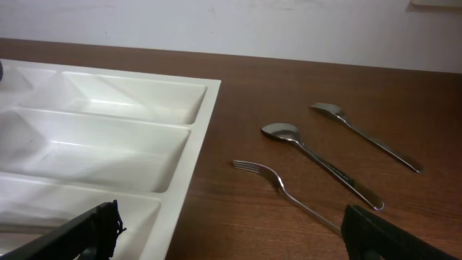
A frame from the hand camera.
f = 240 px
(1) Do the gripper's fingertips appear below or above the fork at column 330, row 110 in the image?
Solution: Below
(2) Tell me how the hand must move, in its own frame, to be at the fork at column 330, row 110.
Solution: Right by 0.172 meters, down by 0.066 meters, forward by 0.306 meters
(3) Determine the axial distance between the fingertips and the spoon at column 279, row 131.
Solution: 0.252 meters
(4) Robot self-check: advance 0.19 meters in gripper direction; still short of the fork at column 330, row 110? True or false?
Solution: True
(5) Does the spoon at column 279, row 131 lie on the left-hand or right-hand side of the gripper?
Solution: Right
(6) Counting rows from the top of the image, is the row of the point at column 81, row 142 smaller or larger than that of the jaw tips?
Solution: Smaller
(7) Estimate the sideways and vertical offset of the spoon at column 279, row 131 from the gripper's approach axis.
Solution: Right by 0.075 meters, down by 0.080 meters
